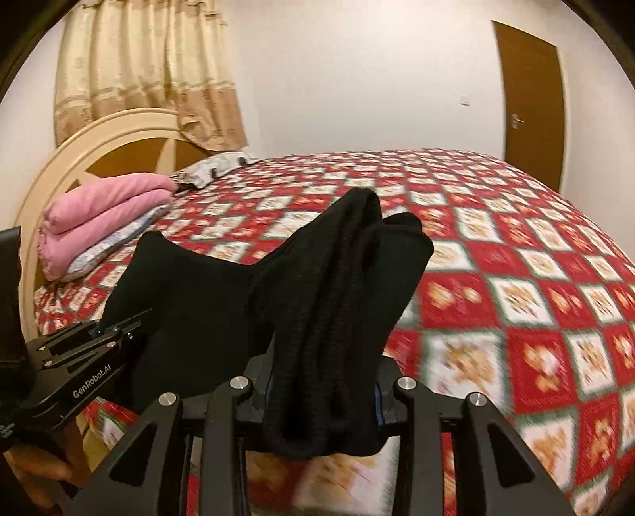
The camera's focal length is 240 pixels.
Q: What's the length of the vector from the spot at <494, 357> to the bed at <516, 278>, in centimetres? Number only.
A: 16
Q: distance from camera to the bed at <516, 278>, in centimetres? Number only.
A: 27
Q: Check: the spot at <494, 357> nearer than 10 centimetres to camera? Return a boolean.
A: false
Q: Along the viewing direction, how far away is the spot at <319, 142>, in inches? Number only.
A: 83
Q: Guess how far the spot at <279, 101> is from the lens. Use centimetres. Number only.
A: 192
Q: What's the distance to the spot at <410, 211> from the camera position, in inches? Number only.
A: 19
